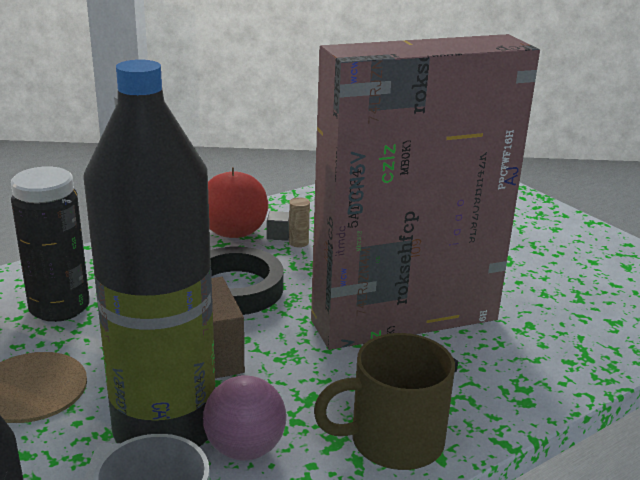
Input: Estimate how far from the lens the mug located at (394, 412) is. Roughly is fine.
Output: about 64 centimetres
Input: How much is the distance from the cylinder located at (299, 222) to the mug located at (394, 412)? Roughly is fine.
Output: about 38 centimetres
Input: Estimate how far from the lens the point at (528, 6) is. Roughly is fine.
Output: about 348 centimetres
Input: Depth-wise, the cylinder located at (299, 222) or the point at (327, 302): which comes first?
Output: the point at (327, 302)
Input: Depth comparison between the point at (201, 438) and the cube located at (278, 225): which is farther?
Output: the cube located at (278, 225)
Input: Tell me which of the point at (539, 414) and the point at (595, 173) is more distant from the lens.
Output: the point at (595, 173)
